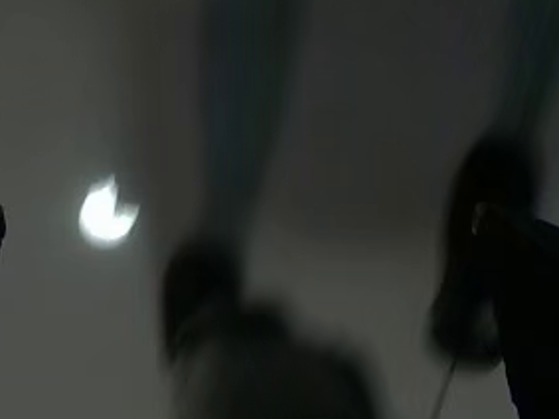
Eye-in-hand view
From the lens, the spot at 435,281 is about 62.9 centimeters away.
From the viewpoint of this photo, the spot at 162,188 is 59.0 centimeters away.
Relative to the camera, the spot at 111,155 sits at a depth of 58.1 centimeters.
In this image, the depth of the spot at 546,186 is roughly 63.3 centimeters.
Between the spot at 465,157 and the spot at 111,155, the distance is 26.5 centimeters.
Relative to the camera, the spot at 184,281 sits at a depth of 60.3 centimeters.
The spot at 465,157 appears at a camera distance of 62.1 centimeters.
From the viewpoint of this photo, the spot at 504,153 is 62.5 centimeters away.
